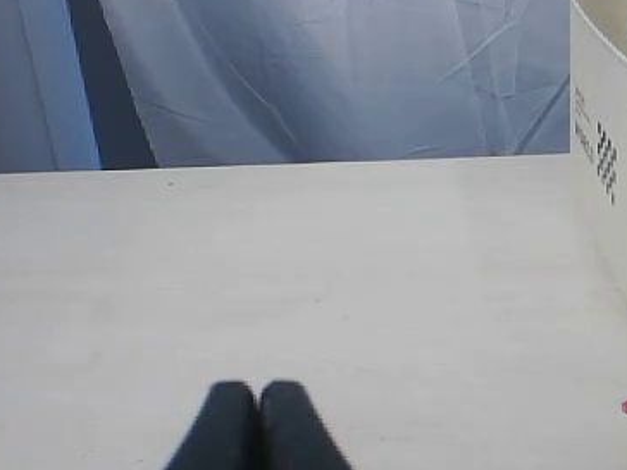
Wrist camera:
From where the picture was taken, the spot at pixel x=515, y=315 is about 19.6 in away.
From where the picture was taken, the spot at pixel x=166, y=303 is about 20.9 in away.
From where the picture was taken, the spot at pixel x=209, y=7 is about 34.8 in away.
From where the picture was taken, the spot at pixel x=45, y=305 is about 21.1 in away.
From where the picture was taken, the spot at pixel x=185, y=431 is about 16.7 in away.
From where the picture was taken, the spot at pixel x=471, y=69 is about 32.4 in away.
